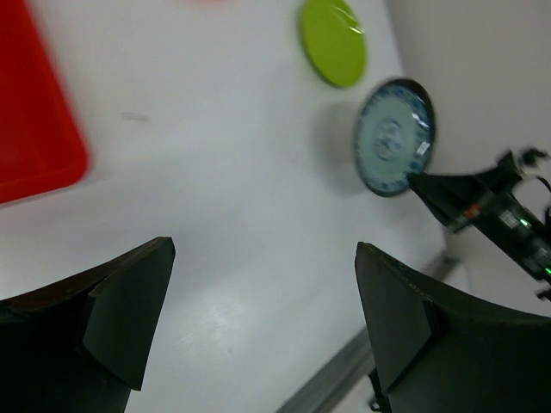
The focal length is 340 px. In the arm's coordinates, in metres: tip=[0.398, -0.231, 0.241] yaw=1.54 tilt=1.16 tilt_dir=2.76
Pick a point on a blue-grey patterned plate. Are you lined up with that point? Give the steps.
Blue-grey patterned plate: at (397, 124)
Spot straight below the gripper: (123, 253)
Error right in the image: about 0.313 m
Error up in the image: about 0.183 m
Image right, in the arm's axes = (cos(yaw), sin(yaw)) = (cos(1.54), sin(1.54)) = (0.031, 1.000)
Image up, in the arm's axes = (-sin(yaw), cos(yaw)) = (-1.000, 0.031)
Move = error right * image right + error up * image up = 0.313 * (0.031, 1.000) + 0.183 * (-1.000, 0.031) = (-0.173, 0.319) m
Target = tip + move = (0.398, -0.231) + (-0.173, 0.319) = (0.225, 0.088) m
Distance to move = sqrt((-0.173)^2 + 0.319^2) = 0.363 m
Lined up (within 0.02 m)? 0.363 >= 0.02, so no
